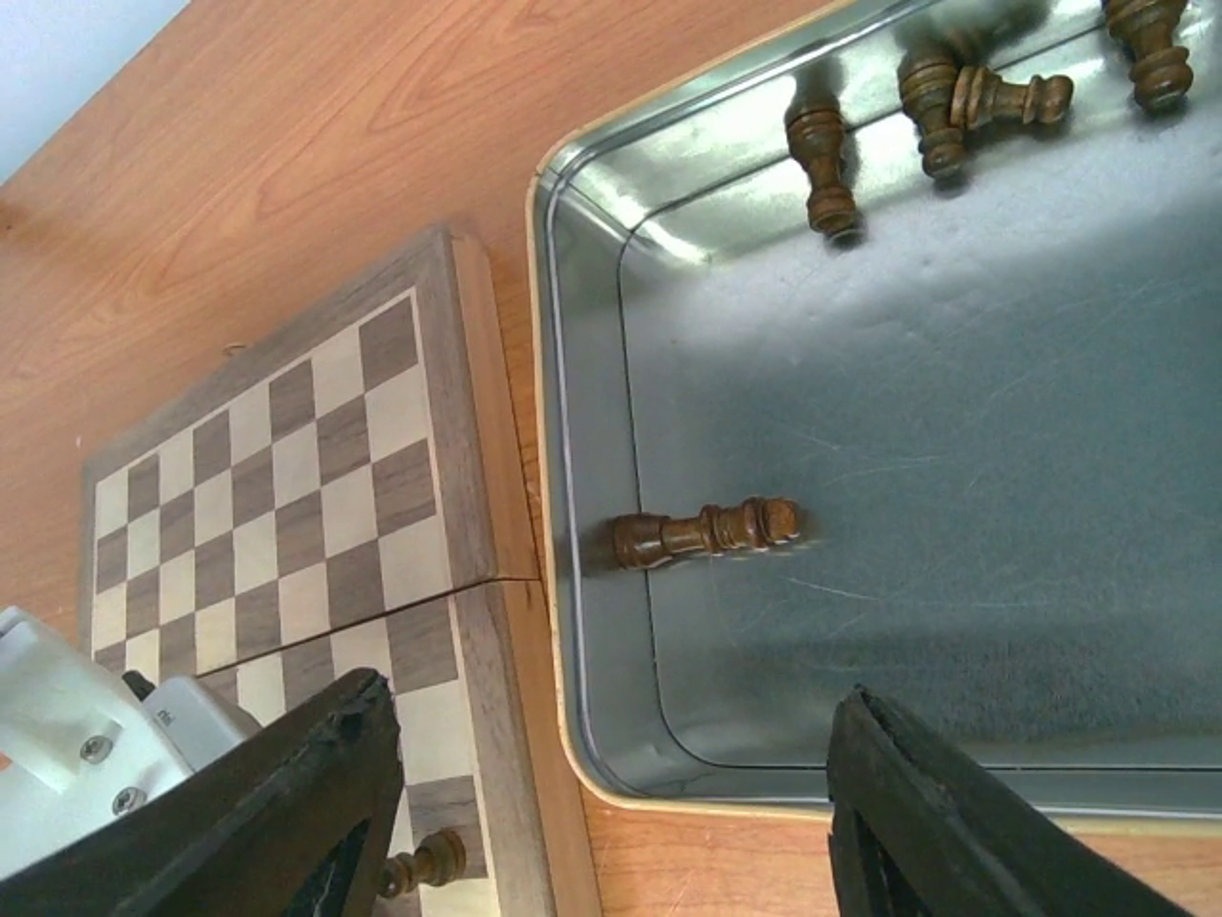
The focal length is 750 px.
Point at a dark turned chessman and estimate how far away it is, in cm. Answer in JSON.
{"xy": [982, 100], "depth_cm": 19.4}
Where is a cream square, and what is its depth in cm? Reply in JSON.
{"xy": [350, 516], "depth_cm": 28.8}
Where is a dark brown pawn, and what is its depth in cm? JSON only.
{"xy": [652, 539], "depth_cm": 22.2}
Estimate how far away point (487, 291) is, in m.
0.295
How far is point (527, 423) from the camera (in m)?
0.280
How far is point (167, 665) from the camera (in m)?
0.339
